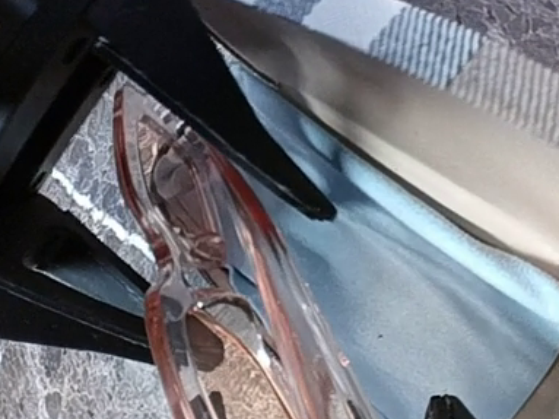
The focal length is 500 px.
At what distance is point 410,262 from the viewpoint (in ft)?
0.433

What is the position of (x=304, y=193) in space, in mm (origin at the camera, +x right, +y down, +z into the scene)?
(6, -4, 128)

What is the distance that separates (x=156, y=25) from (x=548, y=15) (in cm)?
11.8

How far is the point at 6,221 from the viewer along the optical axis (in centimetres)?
12.4

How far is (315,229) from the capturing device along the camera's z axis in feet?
0.499

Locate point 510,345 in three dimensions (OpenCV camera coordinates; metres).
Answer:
(0.055, 0.034, 0.109)

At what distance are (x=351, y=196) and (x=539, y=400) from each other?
0.257 feet

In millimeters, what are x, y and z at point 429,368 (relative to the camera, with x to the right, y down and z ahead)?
(38, 41, 120)

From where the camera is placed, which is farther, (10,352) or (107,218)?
(10,352)

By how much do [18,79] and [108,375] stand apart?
153mm

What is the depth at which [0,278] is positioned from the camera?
0.101 metres

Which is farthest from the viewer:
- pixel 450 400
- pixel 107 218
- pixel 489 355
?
pixel 107 218

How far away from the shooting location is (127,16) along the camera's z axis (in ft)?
0.295

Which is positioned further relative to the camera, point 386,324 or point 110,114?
point 110,114

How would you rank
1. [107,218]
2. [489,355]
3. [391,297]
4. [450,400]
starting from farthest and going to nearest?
[107,218]
[391,297]
[489,355]
[450,400]

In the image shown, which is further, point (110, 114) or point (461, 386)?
point (110, 114)

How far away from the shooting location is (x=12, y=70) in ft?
0.284

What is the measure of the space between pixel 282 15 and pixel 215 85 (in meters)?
0.024

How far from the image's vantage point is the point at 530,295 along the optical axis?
0.352ft

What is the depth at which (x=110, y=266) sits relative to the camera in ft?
0.476

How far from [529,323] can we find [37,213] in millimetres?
137

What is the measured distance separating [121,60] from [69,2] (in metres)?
0.016

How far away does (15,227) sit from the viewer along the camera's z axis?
125 millimetres
